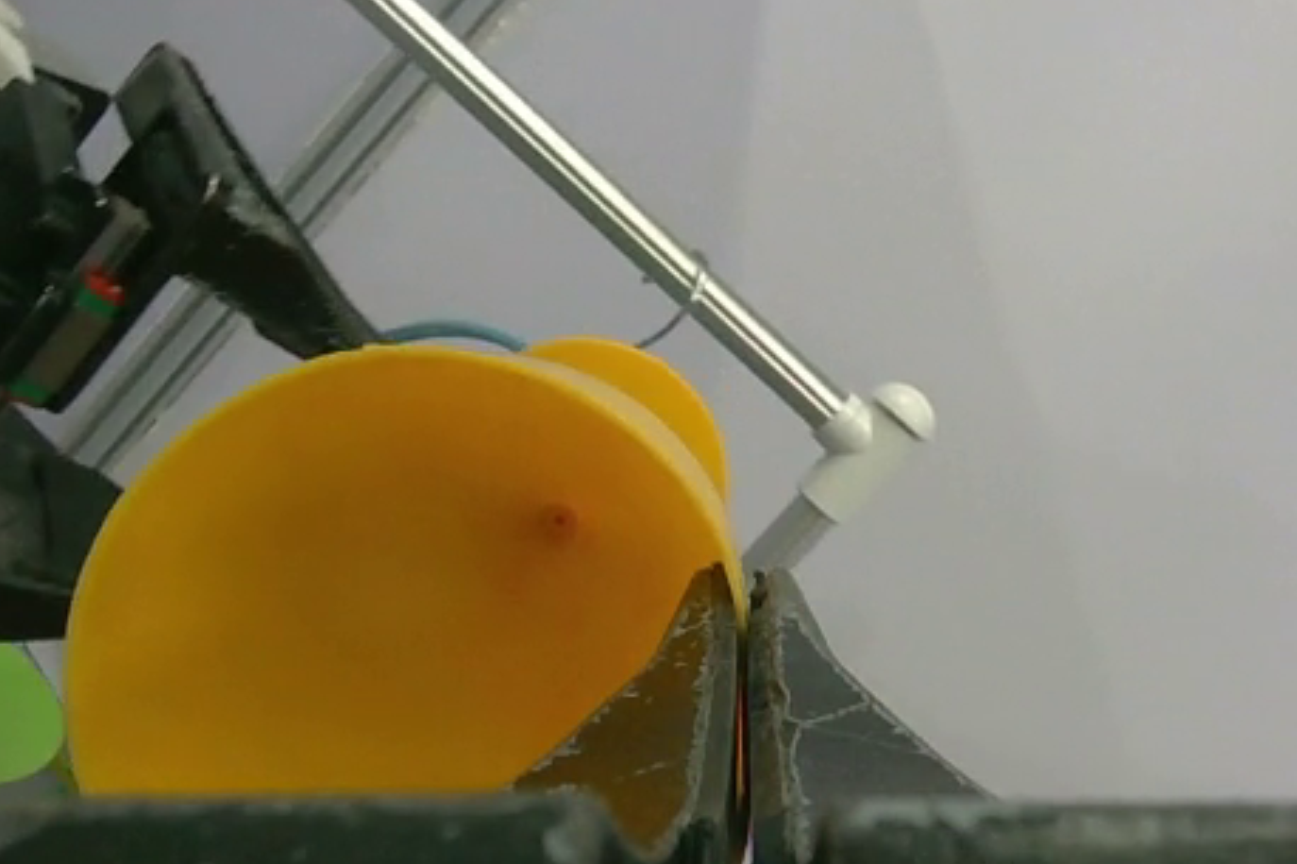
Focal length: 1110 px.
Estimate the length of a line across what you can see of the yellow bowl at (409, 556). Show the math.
Physical size ≈ 7.4 cm
Opposite edges: (84, 573), (738, 563)
Apparent size = √((738 - 84)² + (573 - 563)²) = 654 px
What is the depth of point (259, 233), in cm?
22.4
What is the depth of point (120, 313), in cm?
22.3
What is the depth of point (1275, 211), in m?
0.625
